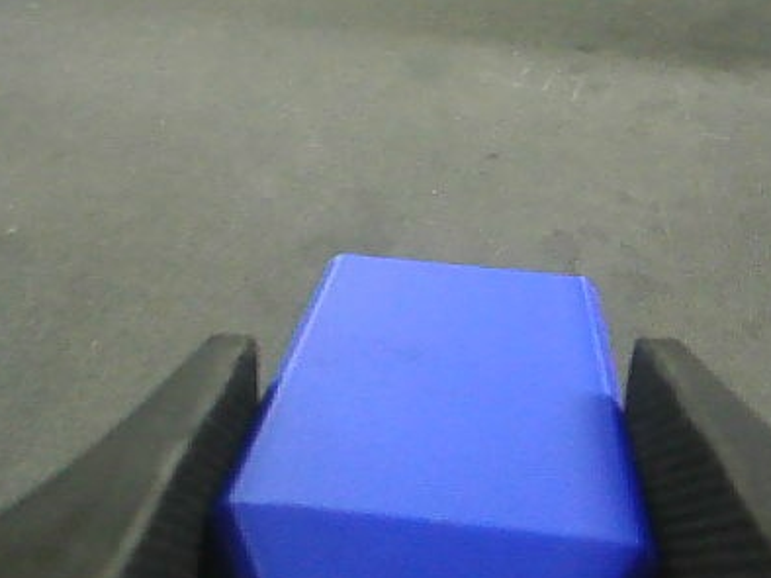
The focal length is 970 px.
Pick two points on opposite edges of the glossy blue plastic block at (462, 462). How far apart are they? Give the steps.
Actual size ≈ 4.1 cm
Edge pixels: (243, 462), (631, 462)
Size in the image = 631 - 243 = 388 px
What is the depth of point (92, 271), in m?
0.466
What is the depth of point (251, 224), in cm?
50.1
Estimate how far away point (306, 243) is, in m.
0.492
